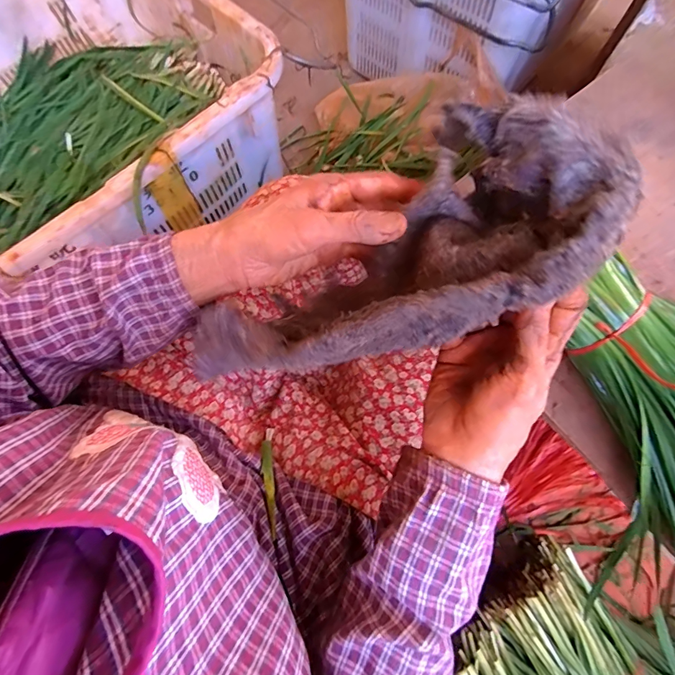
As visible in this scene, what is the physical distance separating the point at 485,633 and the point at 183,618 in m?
0.495

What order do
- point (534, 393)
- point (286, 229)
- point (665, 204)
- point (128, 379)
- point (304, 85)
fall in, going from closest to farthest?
point (534, 393)
point (286, 229)
point (128, 379)
point (665, 204)
point (304, 85)

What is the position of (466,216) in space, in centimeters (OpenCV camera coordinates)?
(8.2, -7.7, 25.4)

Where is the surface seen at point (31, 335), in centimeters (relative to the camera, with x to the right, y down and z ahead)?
(-20.4, -0.1, 26.5)

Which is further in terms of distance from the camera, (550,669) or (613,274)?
(550,669)

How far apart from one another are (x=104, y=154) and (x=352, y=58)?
2.300 feet

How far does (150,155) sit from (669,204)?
62.6 centimetres

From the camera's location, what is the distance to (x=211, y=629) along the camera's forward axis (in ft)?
0.649

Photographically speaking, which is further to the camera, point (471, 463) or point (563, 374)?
point (563, 374)

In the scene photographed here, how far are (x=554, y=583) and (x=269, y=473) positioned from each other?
400 millimetres

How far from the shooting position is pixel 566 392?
39.4 cm

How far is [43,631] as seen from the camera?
125 millimetres

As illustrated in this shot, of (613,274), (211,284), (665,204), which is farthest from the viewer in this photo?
(665,204)

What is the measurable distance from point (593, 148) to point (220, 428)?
1.146 feet

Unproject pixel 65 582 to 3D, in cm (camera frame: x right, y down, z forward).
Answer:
(-9.6, 8.6, 14.0)

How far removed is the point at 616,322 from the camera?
0.321 m

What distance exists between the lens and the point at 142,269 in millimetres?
263

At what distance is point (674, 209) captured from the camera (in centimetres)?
46.0

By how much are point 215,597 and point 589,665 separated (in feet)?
1.646

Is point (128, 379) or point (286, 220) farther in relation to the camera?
point (128, 379)

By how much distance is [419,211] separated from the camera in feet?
0.820

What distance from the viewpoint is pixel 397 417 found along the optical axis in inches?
14.93

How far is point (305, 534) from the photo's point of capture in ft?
1.087
